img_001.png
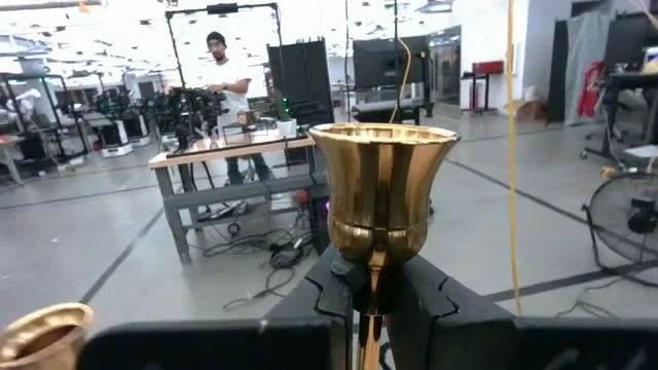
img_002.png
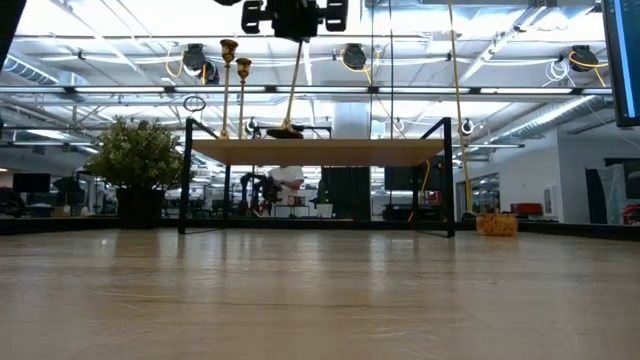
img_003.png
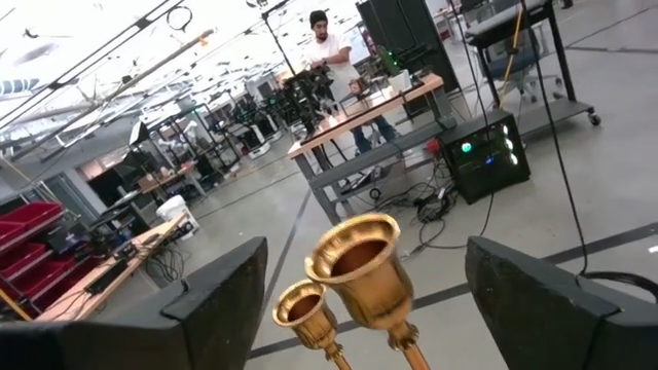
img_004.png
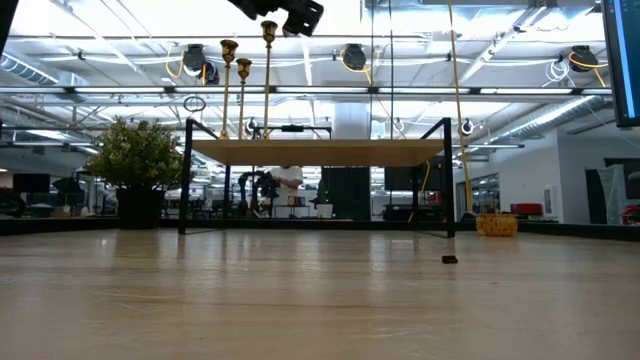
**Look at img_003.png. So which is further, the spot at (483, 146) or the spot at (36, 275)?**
The spot at (36, 275).

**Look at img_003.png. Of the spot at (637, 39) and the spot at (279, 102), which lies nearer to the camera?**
The spot at (637, 39) is closest.

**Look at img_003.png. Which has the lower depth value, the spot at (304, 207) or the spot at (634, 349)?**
The nearer one is the spot at (634, 349).

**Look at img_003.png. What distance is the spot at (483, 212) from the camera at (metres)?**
Estimated at 2.15 m.

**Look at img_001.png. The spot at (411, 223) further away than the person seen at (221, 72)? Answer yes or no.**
no

